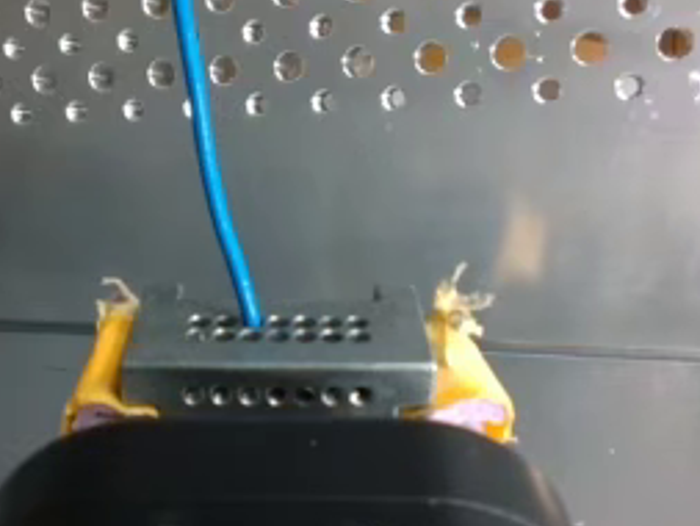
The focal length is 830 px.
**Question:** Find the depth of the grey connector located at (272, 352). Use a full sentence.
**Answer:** From the lens, the grey connector located at (272, 352) is about 11.2 cm away.

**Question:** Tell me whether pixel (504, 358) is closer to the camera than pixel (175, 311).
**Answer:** no

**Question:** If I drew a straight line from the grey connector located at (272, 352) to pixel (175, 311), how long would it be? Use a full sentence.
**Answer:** A straight line from the grey connector located at (272, 352) to pixel (175, 311) would be 1.9 cm long.

